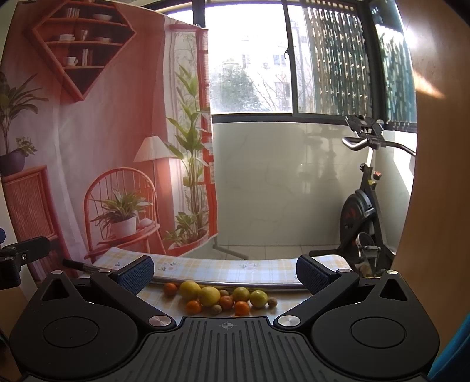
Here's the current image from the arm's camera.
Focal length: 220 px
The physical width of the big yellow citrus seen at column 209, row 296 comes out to 2.1 inches.
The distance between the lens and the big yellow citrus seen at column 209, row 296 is 20.4 inches.
